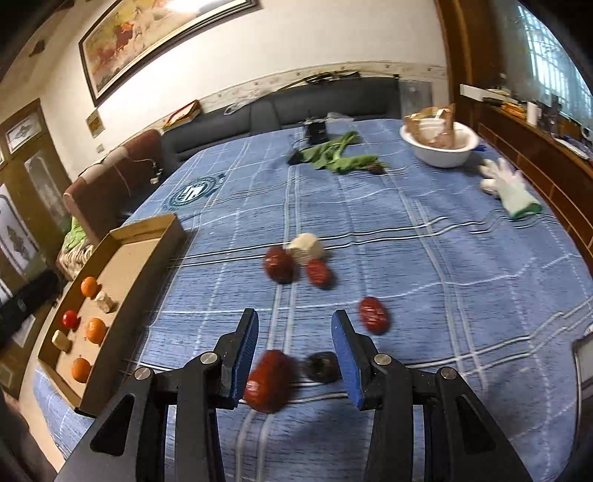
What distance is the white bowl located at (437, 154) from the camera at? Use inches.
About 11.3 inches
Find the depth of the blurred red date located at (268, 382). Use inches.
About 5.2 inches
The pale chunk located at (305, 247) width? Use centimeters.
About 3.1 centimeters
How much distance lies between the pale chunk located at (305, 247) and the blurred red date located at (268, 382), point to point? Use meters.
About 0.127 meters
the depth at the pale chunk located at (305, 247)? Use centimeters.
About 21.7 centimeters
